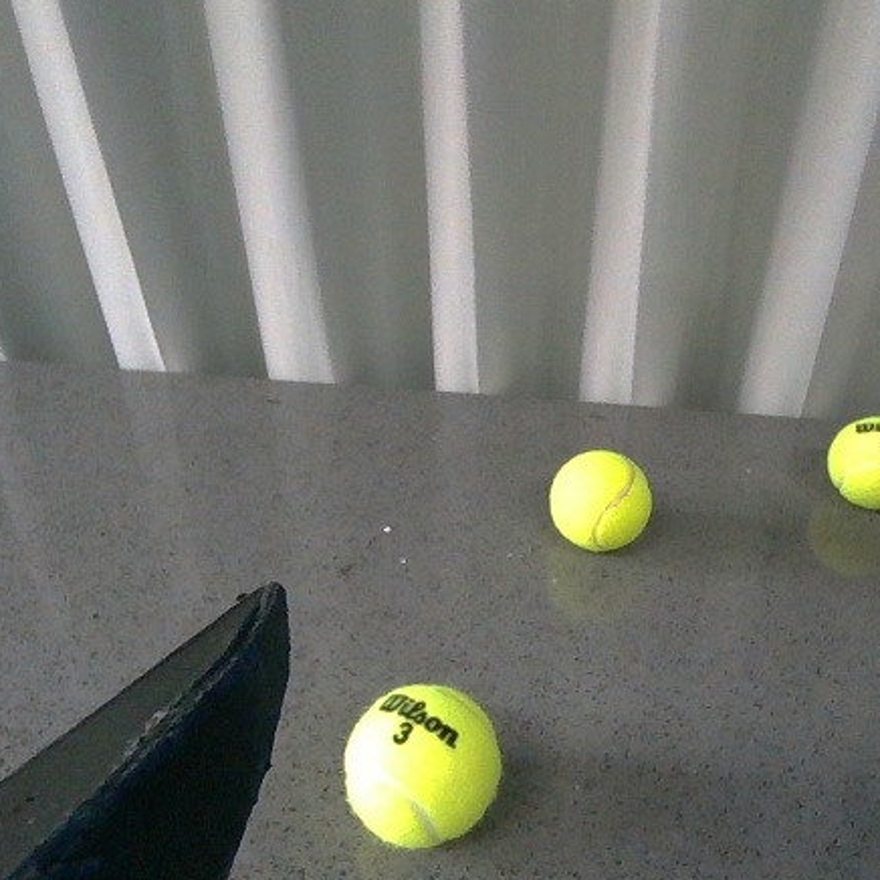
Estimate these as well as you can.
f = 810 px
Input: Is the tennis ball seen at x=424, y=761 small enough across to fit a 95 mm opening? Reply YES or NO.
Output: YES.
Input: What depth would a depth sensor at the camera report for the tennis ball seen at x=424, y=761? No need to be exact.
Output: About 329 mm from the camera.
